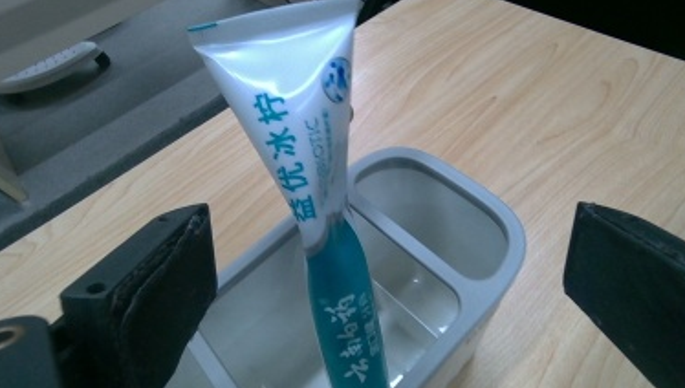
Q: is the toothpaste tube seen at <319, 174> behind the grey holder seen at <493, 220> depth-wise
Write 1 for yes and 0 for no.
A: 0
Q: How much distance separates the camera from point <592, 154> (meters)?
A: 0.293m.
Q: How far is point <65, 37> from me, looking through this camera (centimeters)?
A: 107.3cm.
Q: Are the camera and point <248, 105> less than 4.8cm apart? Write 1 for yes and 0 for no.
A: 0
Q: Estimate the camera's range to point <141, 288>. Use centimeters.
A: 6.4cm.
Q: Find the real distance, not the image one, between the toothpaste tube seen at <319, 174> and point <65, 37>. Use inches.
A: 50.4in.
